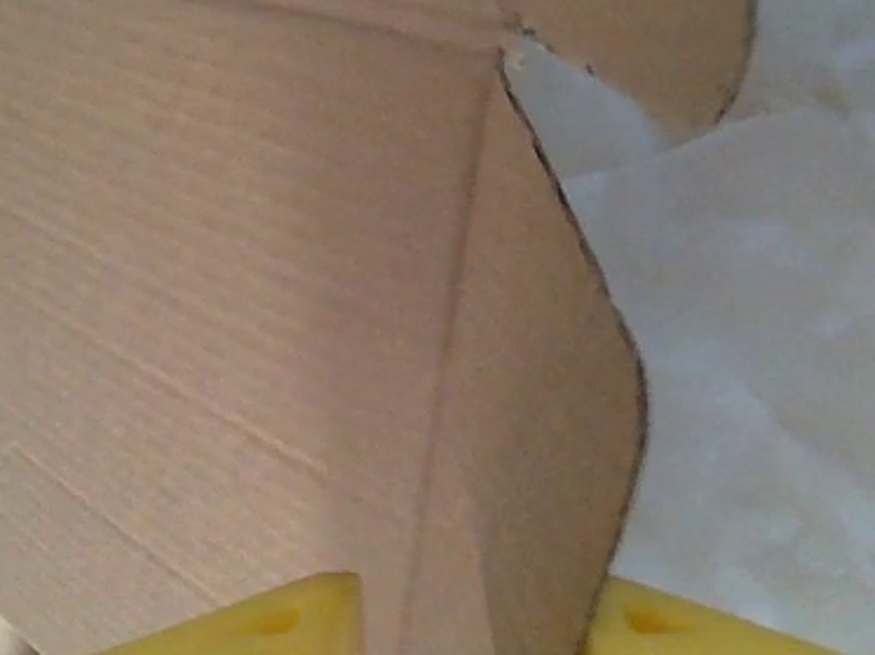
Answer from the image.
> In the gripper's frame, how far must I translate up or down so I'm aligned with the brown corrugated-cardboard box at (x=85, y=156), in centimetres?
Up by 2.1 centimetres
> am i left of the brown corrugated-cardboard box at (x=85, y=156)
No
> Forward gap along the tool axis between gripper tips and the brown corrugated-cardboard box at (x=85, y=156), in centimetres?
8.3 centimetres
